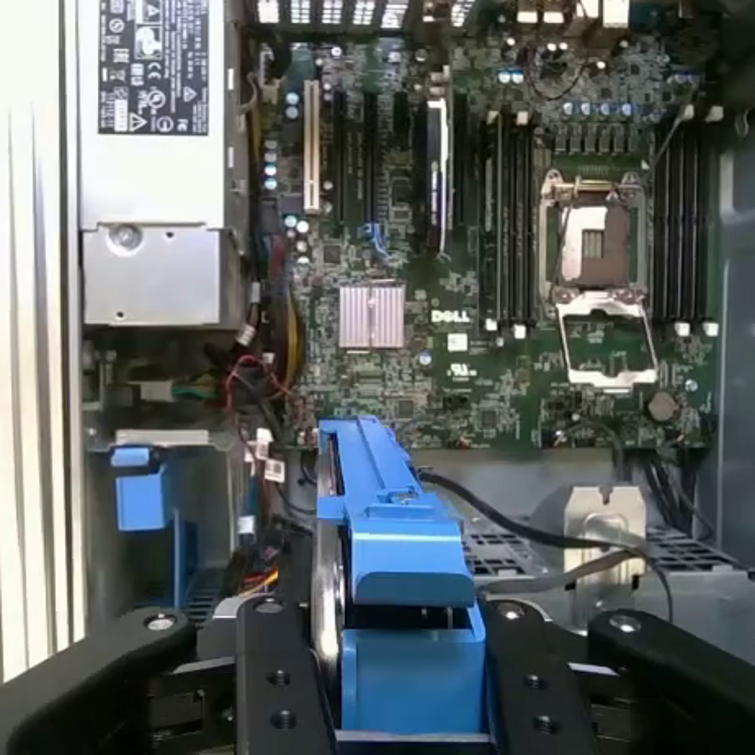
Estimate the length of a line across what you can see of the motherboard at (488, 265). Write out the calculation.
Physical span ≈ 28.7 cm
Endpoints: (485, 33), (492, 446)
Apparent span = √((492 − 485)² + (446 − 33)²) = 413 px
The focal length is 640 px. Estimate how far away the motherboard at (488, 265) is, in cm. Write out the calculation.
Depth = focal length × physical span ÷ apparent span = 640 × 28.7 ÷ 413 = 44.5 cm
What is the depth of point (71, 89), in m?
0.29
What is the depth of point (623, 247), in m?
0.45
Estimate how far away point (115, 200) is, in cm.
29.2
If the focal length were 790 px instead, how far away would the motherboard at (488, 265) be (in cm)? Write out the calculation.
Depth = focal length × physical span ÷ apparent span = 790 × 28.7 ÷ 413 = 54.9 cm
